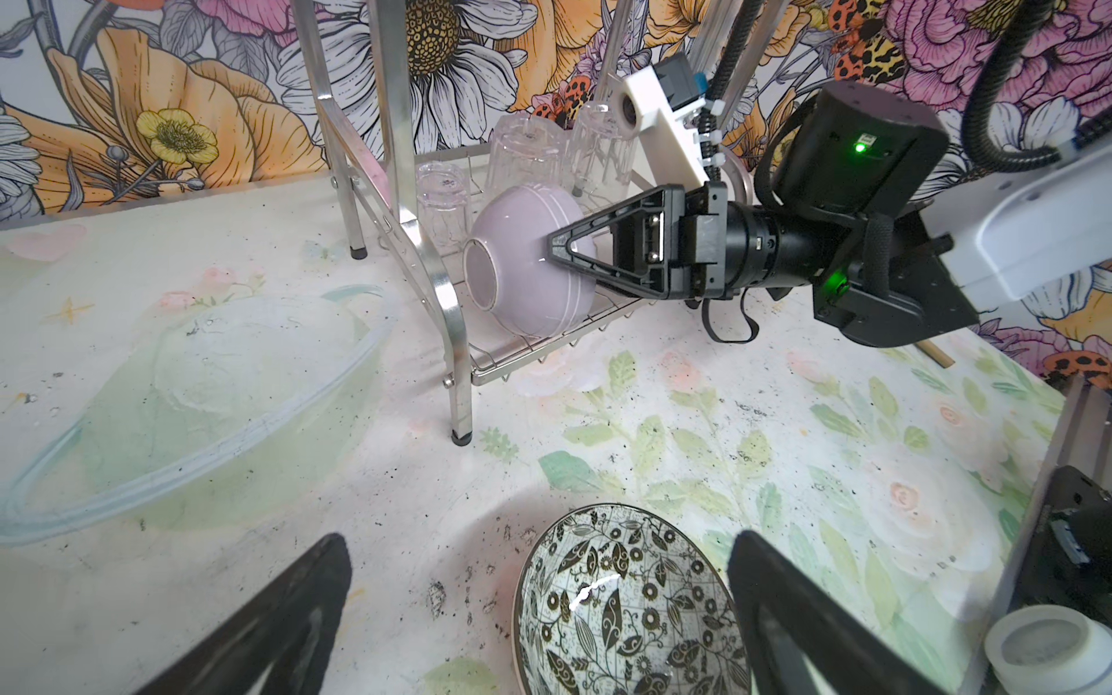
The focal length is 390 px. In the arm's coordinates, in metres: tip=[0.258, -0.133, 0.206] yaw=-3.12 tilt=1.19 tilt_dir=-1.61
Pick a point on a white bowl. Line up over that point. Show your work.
White bowl: at (538, 297)
Going straight down, the gripper lands at: (488, 645)
Gap right in the image ≈ 0.013 m
Gap up in the image ≈ 0.170 m
Image right, in the arm's axes = (cos(yaw), sin(yaw)) = (cos(-3.12), sin(-3.12)) = (-1.000, -0.022)
Image up, in the arm's axes = (-sin(yaw), cos(yaw)) = (0.022, -1.000)
Move = gap right × image right + gap up × image up = 0.013 × (-1.000, -0.022) + 0.170 × (0.022, -1.000) = (-0.009, -0.170) m
Target = tip + move = (0.258, -0.133) + (-0.009, -0.170) = (0.249, -0.303) m
Length of the move = √((-0.009)² + (-0.170)²) = 0.170 m
Lined up before moving (within 0.02 m)? 0.170 ≥ 0.02, so no
